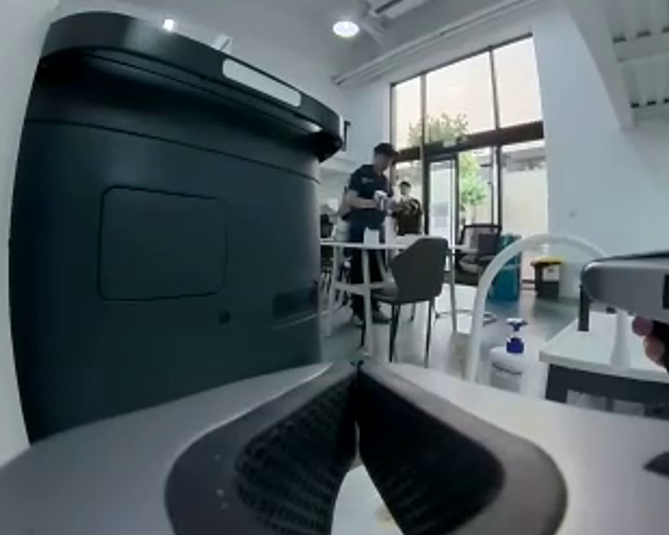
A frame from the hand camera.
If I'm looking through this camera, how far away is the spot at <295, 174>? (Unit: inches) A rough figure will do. 21 in.
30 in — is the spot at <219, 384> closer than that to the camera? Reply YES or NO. YES.
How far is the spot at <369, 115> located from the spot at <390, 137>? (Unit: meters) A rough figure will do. 0.82 m.
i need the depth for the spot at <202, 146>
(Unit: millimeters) 374 mm.
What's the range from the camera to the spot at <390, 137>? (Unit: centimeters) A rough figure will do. 637 cm.
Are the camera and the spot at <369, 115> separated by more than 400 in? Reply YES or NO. NO.
